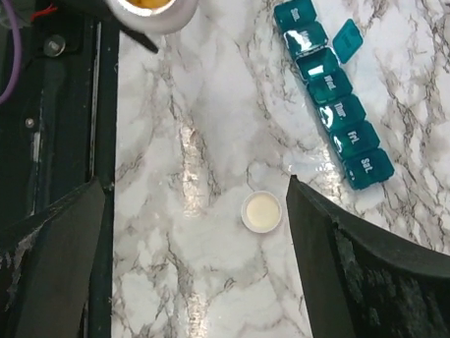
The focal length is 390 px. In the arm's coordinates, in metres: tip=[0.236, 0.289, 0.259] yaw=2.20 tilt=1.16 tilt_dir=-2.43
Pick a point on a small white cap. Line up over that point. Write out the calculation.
Small white cap: at (260, 212)
Spot straight below the gripper: (254, 228)
Error right in the picture ~ 0.008 m
Error up in the picture ~ 0.016 m
Picture right, in the arm's axes = (cos(yaw), sin(yaw)) = (cos(2.20), sin(2.20)) = (-0.589, 0.808)
Picture up, in the arm's axes = (-sin(yaw), cos(yaw)) = (-0.808, -0.589)
Move = error right * picture right + error up * picture up = 0.008 * (-0.589, 0.808) + 0.016 * (-0.808, -0.589) = (-0.018, -0.003) m
New position = tip + move = (0.236, 0.289) + (-0.018, -0.003) = (0.218, 0.286) m
Distance to move = sqrt((-0.018)**2 + (-0.003)**2) = 0.018 m
Lined up before the move (within 0.02 m)? 0.018 < 0.02, so yes
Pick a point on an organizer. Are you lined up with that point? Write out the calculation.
Organizer: at (355, 140)
Spot straight below the gripper: (254, 228)
Error right in the picture ~ 0.100 m
Error up in the picture ~ 0.076 m
Picture right, in the arm's axes = (cos(yaw), sin(yaw)) = (cos(2.20), sin(2.20)) = (-0.589, 0.808)
Picture up, in the arm's axes = (-sin(yaw), cos(yaw)) = (-0.808, -0.589)
Move = error right * picture right + error up * picture up = 0.100 * (-0.589, 0.808) + 0.076 * (-0.808, -0.589) = (-0.120, 0.036) m
New position = tip + move = (0.236, 0.289) + (-0.120, 0.036) = (0.116, 0.325) m
Distance to move = sqrt((-0.120)**2 + 0.036**2) = 0.125 m
Lined up (within 0.02 m)? 0.125 >= 0.02, so no
